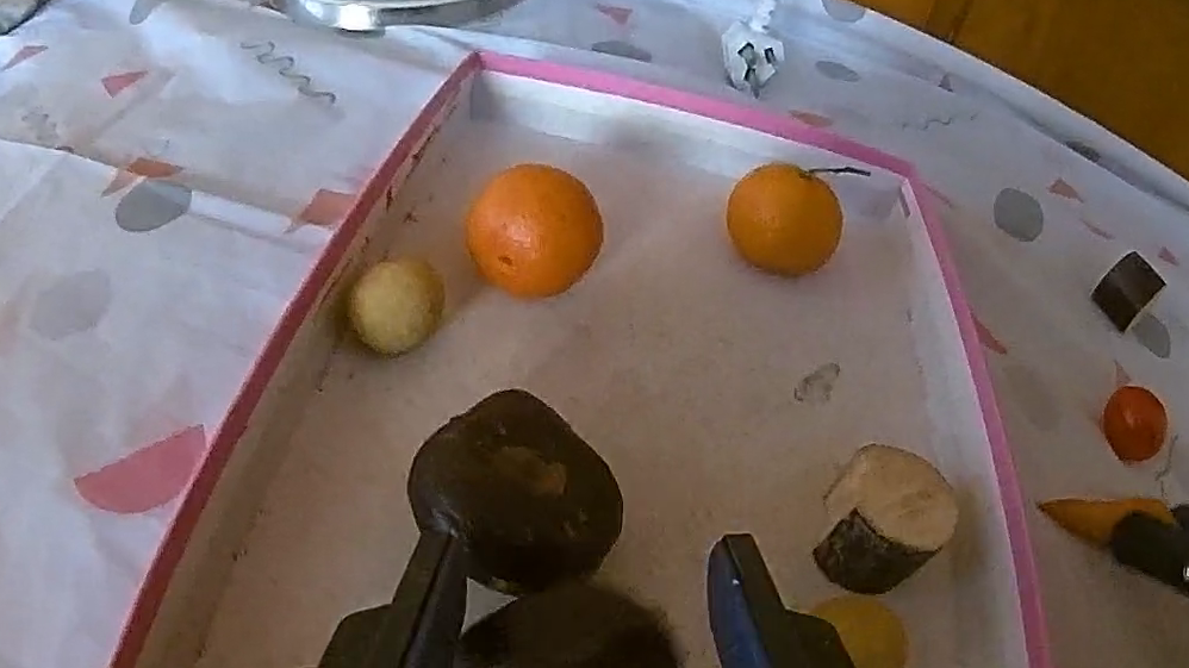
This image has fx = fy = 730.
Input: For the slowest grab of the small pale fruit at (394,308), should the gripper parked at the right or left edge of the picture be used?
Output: right
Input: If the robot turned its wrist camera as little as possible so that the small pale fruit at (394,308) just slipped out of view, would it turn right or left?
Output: right
